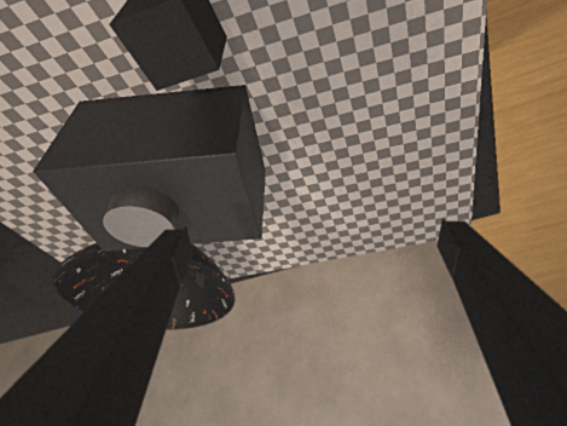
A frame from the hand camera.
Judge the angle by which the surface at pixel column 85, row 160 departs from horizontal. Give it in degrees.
89°
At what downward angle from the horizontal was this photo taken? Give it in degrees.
39°
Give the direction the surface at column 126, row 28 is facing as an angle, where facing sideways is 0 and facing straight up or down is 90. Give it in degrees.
90°
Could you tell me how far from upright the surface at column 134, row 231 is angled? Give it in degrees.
90°
